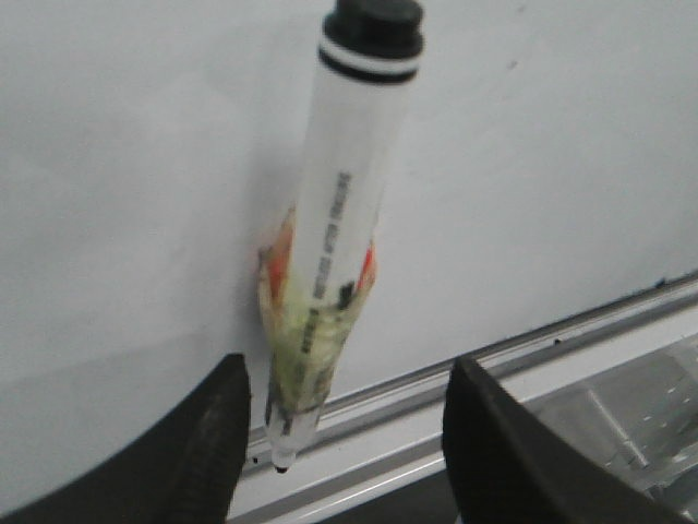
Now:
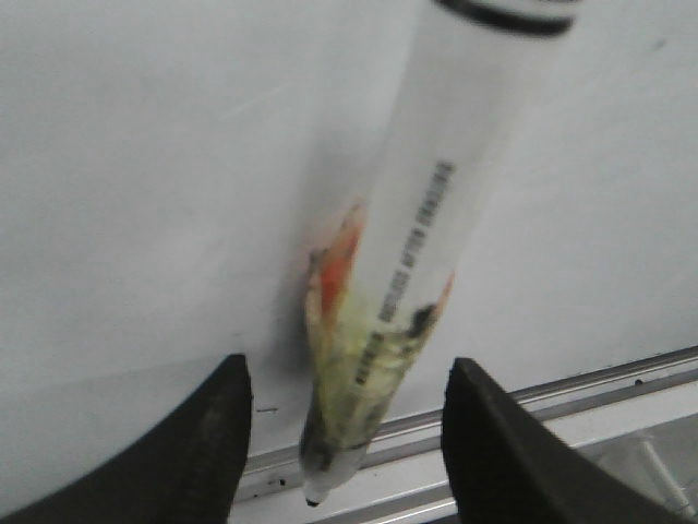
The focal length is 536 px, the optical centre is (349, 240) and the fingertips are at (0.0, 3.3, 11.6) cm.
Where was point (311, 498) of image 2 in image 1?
[279, 464]
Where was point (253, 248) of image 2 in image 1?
[210, 250]
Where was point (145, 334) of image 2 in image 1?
[125, 331]
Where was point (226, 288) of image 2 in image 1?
[191, 286]
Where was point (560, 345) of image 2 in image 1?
[481, 314]
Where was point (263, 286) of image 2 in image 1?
[222, 282]
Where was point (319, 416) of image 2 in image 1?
[277, 386]
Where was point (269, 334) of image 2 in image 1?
[232, 323]
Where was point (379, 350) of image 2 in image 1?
[316, 323]
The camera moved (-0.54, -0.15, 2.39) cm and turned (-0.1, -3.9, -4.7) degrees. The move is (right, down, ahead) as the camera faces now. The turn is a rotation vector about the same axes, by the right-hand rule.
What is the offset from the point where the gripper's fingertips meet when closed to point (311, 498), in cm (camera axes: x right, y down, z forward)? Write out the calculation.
In image 1: (279, 464)
Lens distortion: small
Without the rotation = (279, 464) rotated by (0.1, 3.9, 4.7) degrees = (298, 456)
Parallax in y = 456 - 498 = -42 px
Pixels from centre = 456 - 240 = 216 px
Depth = (focal length * move down - pixels from centre * move ahead) / parallax = (536 * (-0.15) - 216 * 2.39) / (-42) = (-80.4 - 516.24) / (-42) = -596.64 / (-42) = 14.2 cm
Right of the camera = (x - centre x) * depth / focal length = (311 - 349) * 14.2 / 536 = -1.0 cm
Down from the camera = (y - centre y) * depth / focal length = (498 - 240) * 14.2 / 536 = 6.8 cm
Offset = (right, down, depth) - fingertips = (-1.0, 6.8, 14.2) - (0.0, 3.3, 11.6) = (-1.0, 3.5, 2.6) cm
Would closing now pinch that exact spot? no
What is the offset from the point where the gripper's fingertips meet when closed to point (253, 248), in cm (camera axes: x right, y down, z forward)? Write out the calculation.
In image 1: (210, 250)
Lens distortion: small
Without the rotation = (210, 250) rotated by (0.1, 3.9, 4.7) degrees = (248, 239)
Parallax in y = 239 - 248 = -9 px, too small to triangulate
Depth by eye ≈ 10.1 cm
Right of the camera = (x - centre x) * depth / focal length = (253 - 349) * 10.1 / 536 = -1.8 cm
Down from the camera = (y - centre y) * depth / focal length = (248 - 240) * 10.1 / 536 = 0.2 cm
Offset = (right, down, depth) - fingertips = (-1.8, 0.2, 10.1) - (0.0, 3.3, 11.6) = (-1.8, -3.1, -1.5) cm
Would closing now pinch that exact spot? no
